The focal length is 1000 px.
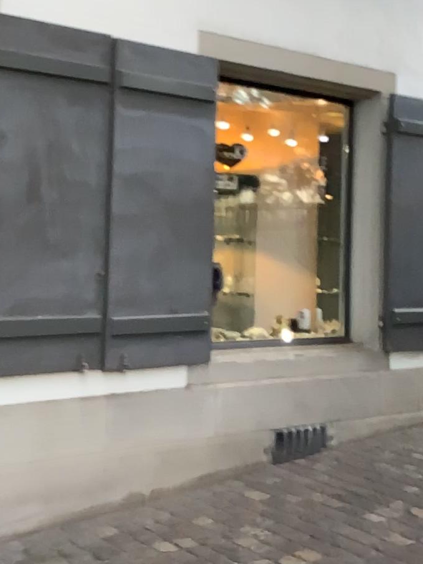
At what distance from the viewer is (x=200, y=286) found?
4734mm

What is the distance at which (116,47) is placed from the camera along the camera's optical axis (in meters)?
4.30

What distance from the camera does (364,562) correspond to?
150 inches

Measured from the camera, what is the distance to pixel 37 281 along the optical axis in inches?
162

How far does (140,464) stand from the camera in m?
4.55

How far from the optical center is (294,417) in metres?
5.09

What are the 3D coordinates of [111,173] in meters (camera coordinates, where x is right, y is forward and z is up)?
(-0.43, 4.33, 0.47)

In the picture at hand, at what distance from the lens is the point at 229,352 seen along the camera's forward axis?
199 inches

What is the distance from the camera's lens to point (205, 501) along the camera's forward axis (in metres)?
4.43

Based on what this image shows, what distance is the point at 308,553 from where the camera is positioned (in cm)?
388
